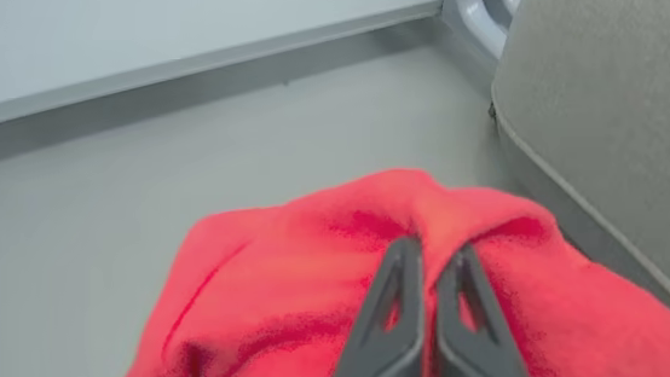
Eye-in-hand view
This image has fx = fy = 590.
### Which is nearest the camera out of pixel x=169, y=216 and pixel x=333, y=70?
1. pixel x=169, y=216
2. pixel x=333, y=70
1

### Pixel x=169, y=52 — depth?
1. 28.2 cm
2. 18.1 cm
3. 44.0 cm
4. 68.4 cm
4

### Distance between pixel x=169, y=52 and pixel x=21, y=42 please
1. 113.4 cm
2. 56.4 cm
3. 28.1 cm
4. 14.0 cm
4

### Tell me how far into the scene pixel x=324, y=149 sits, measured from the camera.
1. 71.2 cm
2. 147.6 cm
1

